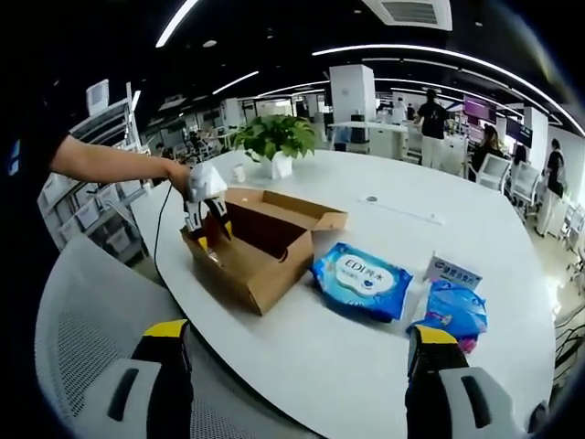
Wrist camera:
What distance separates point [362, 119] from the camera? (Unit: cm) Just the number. 434.3
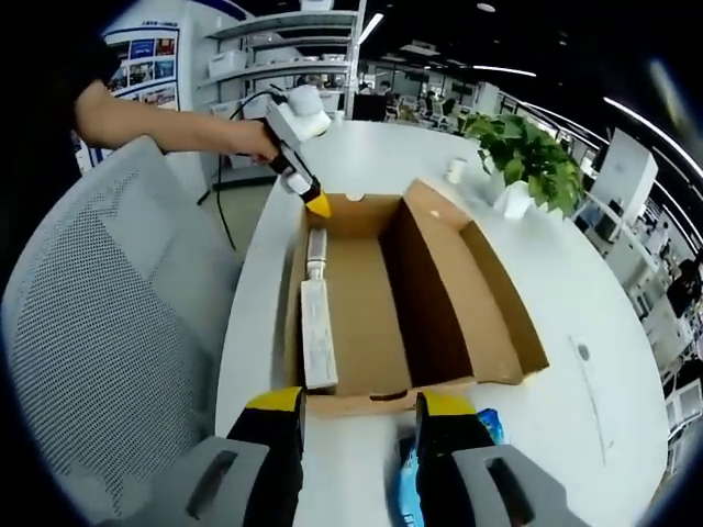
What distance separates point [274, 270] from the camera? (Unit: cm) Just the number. 33.9
